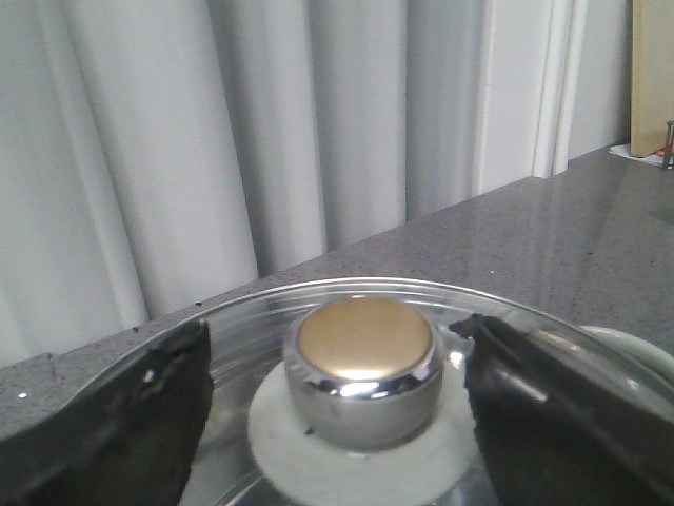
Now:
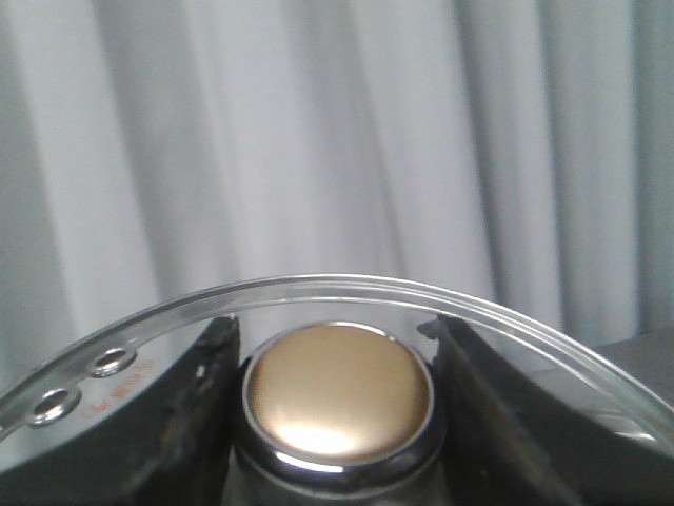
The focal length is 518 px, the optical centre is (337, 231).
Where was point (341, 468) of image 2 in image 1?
moved
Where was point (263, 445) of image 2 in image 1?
moved
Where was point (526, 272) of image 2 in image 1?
[280, 147]
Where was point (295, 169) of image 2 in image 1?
out of view
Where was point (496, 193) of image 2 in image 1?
[237, 42]
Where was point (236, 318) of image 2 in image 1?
on the gripper
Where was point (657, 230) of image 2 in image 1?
[421, 99]
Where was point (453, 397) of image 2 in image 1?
on the gripper
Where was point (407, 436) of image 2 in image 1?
moved
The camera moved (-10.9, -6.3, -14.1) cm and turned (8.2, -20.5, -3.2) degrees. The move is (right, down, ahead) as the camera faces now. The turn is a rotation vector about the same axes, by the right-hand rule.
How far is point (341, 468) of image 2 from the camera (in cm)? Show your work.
In image 1: it moved, so can't triangulate
Estimated depth ≈ 9.0 cm
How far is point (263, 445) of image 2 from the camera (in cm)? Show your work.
In image 1: it moved, so can't triangulate
Estimated depth ≈ 9.2 cm
